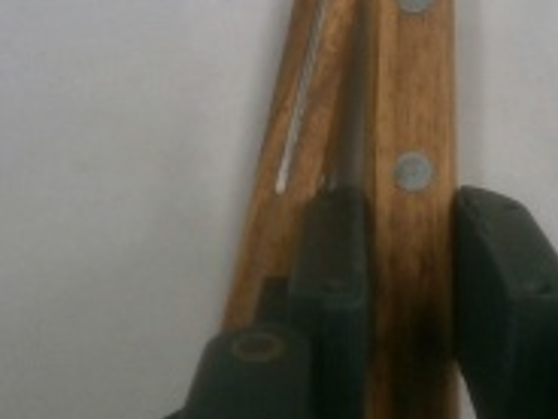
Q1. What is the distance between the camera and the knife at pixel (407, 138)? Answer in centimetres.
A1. About 8.6 cm

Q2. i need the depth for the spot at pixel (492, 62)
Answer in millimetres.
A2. About 119 mm

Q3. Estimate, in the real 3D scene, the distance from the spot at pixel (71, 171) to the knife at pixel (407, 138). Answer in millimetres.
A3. About 58 mm

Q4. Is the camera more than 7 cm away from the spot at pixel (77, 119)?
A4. Yes

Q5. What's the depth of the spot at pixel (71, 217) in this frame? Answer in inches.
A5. About 4.5 in

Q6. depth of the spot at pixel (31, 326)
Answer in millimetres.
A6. About 111 mm

